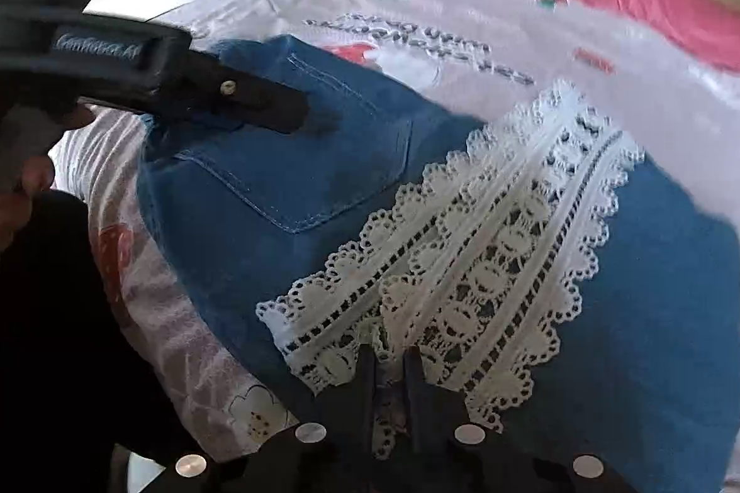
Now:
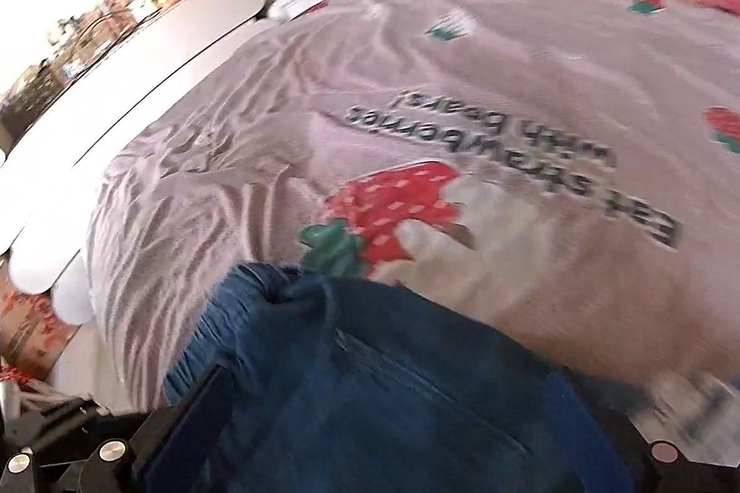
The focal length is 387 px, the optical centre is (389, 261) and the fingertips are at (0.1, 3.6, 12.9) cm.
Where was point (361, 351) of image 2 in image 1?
[303, 65]
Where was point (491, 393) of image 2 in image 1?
[386, 95]
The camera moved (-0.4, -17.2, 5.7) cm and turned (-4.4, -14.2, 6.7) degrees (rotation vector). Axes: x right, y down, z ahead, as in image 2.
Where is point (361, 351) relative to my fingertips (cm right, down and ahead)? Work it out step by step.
Match in image 1: (303, 65)
Lens distortion: too large to triangulate
Depth ~ 15.7 cm
Right of the camera = (x - centre x) * depth / focal length = (361 - 389) * 15.7 / 387 = -1.1 cm
Down from the camera = (y - centre y) * depth / focal length = (351 - 261) * 15.7 / 387 = 3.7 cm
Offset = (right, down, depth) - fingertips = (-1.1, 3.7, 15.7) - (0.1, 3.6, 12.9) = (-1.2, 0.1, 2.8) cm
Would the fingertips close on that exact spot? no
